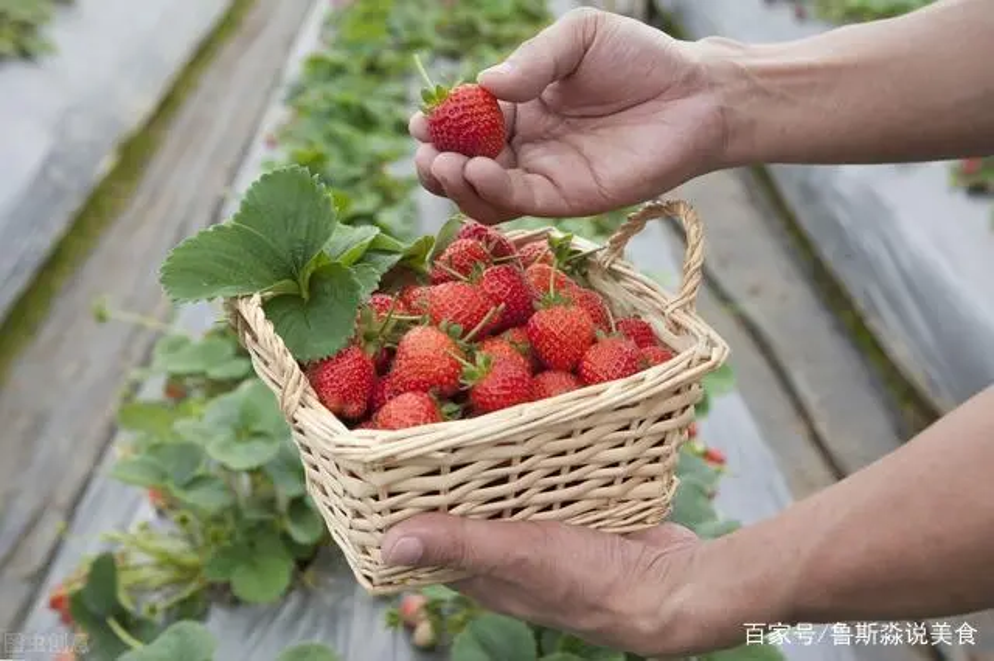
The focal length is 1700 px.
Query: What's the distance from my viewpoint to the strawberry in hand located at column 463, row 118?
Options: 77.5cm | 40.3cm
Result: 77.5cm
Query: How far into the scene is pixel column 479, row 452, counting from the camera?
Options: 6.7cm | 31.7cm | 68.8cm | 14.6cm
Result: 68.8cm
Query: Which lies at a shorter distance from the camera: pixel column 558, row 467 or pixel column 584, row 145?
Options: pixel column 558, row 467 | pixel column 584, row 145
Result: pixel column 558, row 467
Query: Depth of the wicker basket from the viewer?
Options: 69.2cm | 124.5cm
Result: 69.2cm
Query: I'd like the distance from the camera to pixel column 687, row 556.
Options: 38.6cm | 74.4cm
Result: 74.4cm
